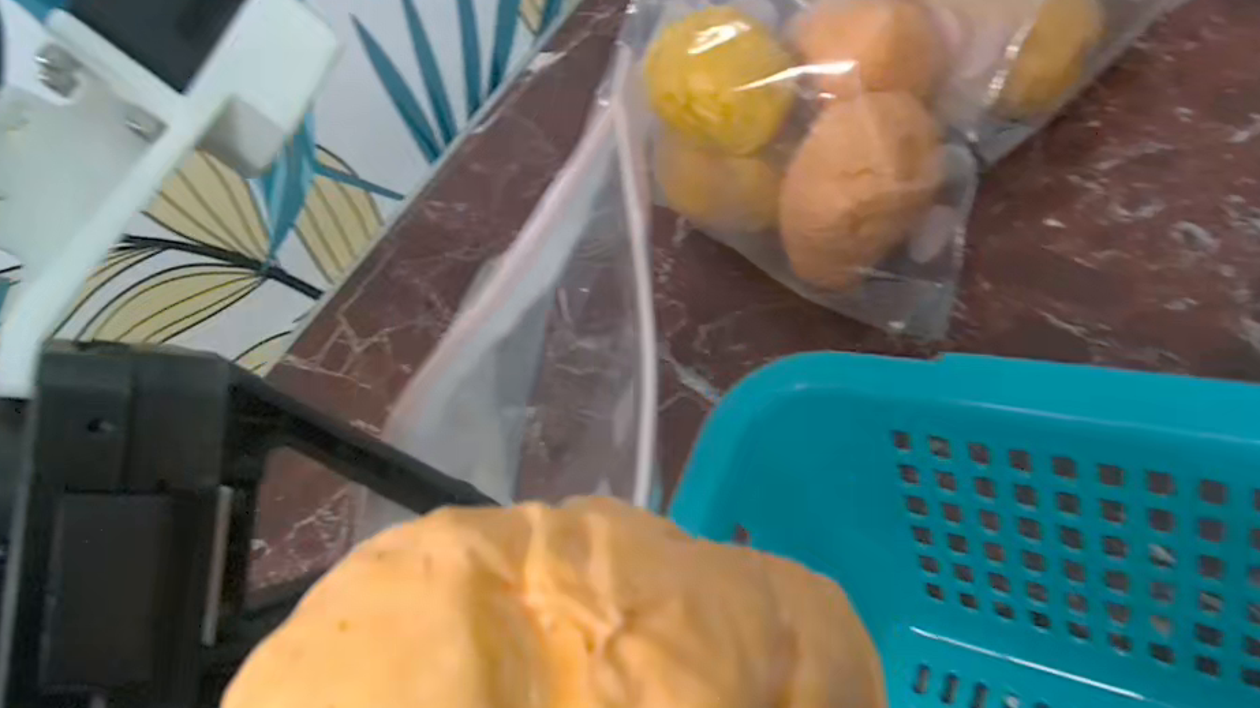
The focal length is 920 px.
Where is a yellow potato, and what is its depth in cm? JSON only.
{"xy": [713, 60], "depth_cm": 39.0}
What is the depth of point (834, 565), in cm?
30.3
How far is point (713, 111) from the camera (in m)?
0.393
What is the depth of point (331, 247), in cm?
72.7
